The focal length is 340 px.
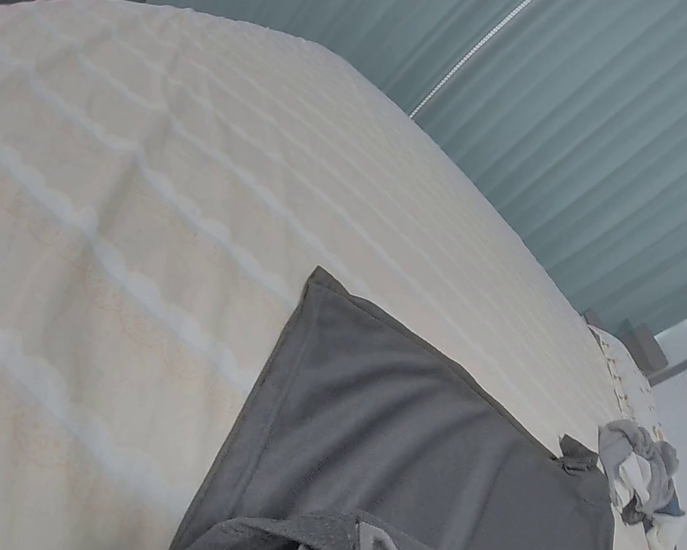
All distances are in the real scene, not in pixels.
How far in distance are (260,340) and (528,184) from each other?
5.194ft

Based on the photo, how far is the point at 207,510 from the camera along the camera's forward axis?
122 millimetres

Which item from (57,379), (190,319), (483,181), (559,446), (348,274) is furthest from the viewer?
(483,181)

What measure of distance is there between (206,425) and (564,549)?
0.423 metres

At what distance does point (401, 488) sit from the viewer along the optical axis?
193 mm

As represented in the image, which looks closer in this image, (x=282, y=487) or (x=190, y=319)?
(x=282, y=487)

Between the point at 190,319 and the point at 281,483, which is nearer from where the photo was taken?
the point at 281,483

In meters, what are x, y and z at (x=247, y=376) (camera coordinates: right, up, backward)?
(-0.056, -0.057, -0.185)

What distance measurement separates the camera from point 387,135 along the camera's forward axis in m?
0.769

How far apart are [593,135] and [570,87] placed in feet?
0.723

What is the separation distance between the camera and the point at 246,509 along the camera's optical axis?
5.17 inches

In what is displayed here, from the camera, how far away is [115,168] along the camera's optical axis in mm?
217

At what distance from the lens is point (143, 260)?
189mm

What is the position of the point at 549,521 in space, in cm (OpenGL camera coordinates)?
(23.7, -26.3, -27.6)

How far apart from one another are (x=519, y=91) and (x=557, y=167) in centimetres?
35.9

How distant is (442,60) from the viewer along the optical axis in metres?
1.333

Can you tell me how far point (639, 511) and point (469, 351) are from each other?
0.569 m

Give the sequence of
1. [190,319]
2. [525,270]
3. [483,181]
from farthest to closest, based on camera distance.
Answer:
[483,181] → [525,270] → [190,319]

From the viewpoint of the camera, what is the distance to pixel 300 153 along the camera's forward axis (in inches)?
16.19

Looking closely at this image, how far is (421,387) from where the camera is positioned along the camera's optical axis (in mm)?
268

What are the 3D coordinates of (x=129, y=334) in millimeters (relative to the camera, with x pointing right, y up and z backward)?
(-111, -26, -157)

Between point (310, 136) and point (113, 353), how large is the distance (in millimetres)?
399

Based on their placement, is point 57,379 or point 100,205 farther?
point 100,205
